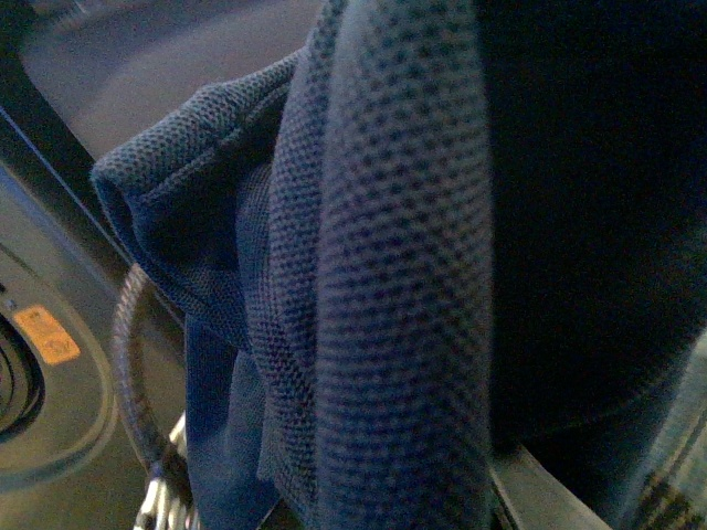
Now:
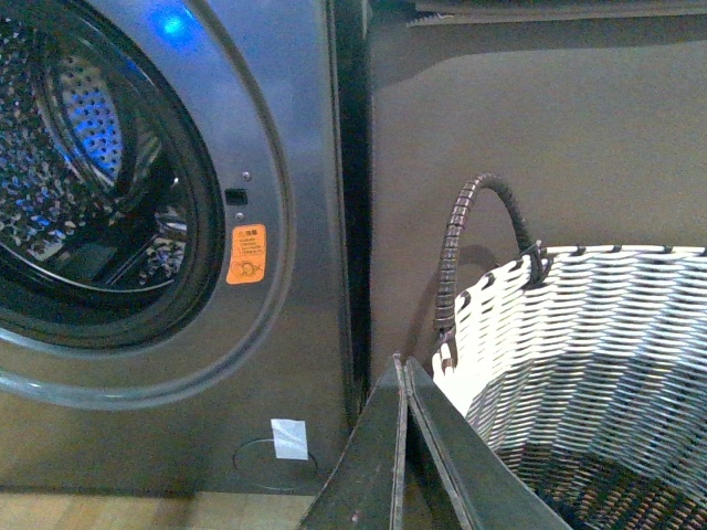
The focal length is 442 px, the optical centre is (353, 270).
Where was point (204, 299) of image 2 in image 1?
[39, 380]
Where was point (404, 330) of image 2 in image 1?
hidden
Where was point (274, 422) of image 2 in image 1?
hidden
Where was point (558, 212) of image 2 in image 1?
hidden
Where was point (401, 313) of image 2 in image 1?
hidden
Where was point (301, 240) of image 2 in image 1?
[87, 310]
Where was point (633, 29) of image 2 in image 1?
out of view
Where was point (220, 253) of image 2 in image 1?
[21, 338]
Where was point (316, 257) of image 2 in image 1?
hidden
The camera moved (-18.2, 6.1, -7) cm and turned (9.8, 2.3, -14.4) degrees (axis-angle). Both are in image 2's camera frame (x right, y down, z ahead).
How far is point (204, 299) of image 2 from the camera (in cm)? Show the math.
Same point in image 1: (39, 380)
Lens distortion: small
With the camera's turn undone = (39, 380) rotated by (-9.8, -2.3, 14.4) degrees = (-32, 376)
Disparity in x = -32 - 204 = -236 px
Pixels from centre = -32 - 353 = -385 px
Depth = (focal length · move right - pixels from centre · move ahead) / disparity = (442 · (-18.2) - (-385) · (-7)) / (-236) = (-8044.4 - 2695) / (-236) = -10739.4 / (-236) = 45.5 cm
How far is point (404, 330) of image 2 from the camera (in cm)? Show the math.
Same point in image 1: hidden, so can't triangulate
Estimated depth ≈ 47.2 cm
